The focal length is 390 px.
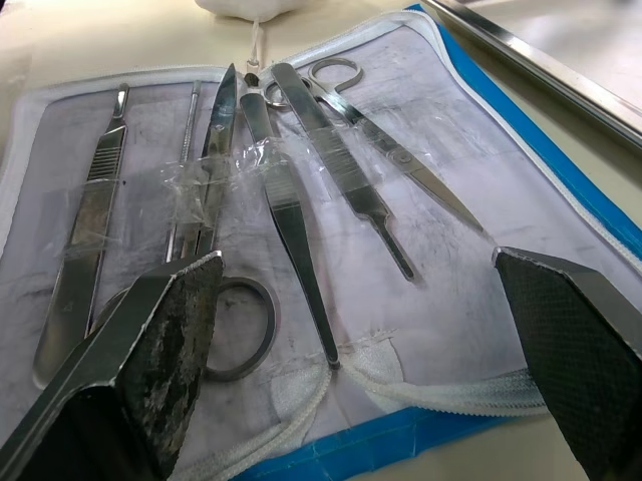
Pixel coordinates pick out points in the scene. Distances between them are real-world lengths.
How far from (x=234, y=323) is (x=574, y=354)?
0.072m

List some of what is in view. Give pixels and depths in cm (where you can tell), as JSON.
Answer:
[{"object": "white wad", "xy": [251, 7]}, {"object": "pack", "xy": [431, 430], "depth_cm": 8.0}]

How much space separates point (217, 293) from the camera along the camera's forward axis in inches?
3.79

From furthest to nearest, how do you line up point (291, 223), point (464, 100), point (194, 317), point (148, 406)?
1. point (464, 100)
2. point (291, 223)
3. point (194, 317)
4. point (148, 406)

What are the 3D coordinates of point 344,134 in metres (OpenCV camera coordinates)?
(0.009, -0.036, 0.139)

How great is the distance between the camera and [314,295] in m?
0.099

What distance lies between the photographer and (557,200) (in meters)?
0.113

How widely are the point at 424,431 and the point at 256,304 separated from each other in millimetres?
48

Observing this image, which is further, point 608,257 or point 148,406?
point 608,257

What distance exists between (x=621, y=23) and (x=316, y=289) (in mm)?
220

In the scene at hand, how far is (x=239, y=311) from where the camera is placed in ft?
0.324

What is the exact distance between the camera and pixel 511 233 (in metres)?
0.108

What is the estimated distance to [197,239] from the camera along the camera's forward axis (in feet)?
0.367

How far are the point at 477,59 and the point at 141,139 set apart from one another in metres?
0.148

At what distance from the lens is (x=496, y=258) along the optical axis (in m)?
0.098

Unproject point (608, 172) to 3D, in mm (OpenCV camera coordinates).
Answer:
(90, -20, 121)

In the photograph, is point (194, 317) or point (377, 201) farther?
point (377, 201)

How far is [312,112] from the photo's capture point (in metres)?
0.147
